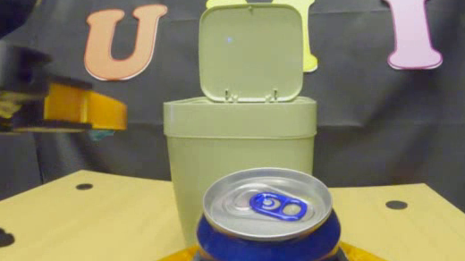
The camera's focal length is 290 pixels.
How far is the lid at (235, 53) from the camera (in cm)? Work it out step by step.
Physical span: about 19.2 cm
Opposite edges: (198, 53), (301, 53)
Span in the image = 301 - 198 = 103 px
Distance from the camera = focal length * physical span / span in the image = 290 * 19.2 / 103 = 54.1 cm
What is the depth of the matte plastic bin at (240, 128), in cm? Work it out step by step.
Physical span: about 19.7 cm
Opposite edges: (164, 131), (315, 107)
Span in the image = sqrt((315 - 164)^2 + (131 - 107)^2) = 153 px
Distance from the camera = focal length * physical span / span in the image = 290 * 19.7 / 153 = 37.3 cm
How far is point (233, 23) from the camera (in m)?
0.497
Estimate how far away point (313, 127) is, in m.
0.362
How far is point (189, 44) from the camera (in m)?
0.858
